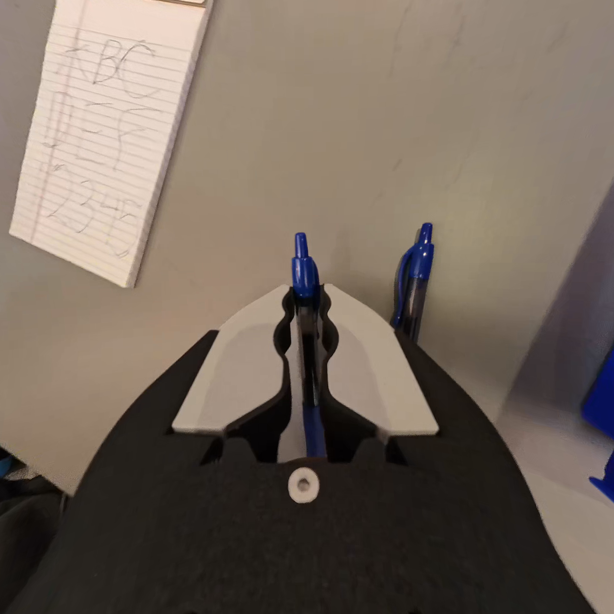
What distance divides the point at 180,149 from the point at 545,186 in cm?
21.2

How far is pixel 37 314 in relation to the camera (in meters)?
0.211

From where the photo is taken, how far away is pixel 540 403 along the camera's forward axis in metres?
0.128

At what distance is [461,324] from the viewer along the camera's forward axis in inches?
5.33

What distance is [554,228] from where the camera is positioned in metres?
0.124

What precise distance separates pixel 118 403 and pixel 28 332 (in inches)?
4.15

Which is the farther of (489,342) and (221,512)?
(489,342)

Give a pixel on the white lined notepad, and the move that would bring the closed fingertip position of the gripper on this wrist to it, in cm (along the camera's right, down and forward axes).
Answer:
(99,133), offset (-15.0, -11.6, 4.4)

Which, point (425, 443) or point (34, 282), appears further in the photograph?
point (34, 282)

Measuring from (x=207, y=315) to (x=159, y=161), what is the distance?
10.9 cm

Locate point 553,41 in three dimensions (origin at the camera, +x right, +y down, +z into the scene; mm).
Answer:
(116, -125, 122)

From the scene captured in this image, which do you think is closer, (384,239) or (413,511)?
(413,511)

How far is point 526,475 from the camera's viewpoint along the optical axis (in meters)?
0.130

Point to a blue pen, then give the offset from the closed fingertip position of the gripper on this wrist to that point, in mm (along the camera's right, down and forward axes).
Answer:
(301,265), offset (-2, -9, -26)

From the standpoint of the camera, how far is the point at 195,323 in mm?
175

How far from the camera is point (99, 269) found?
7.53 inches

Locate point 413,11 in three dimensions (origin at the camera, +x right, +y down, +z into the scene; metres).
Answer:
(0.056, -0.156, 0.136)

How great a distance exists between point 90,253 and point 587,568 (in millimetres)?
348

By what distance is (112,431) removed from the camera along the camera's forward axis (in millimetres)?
62
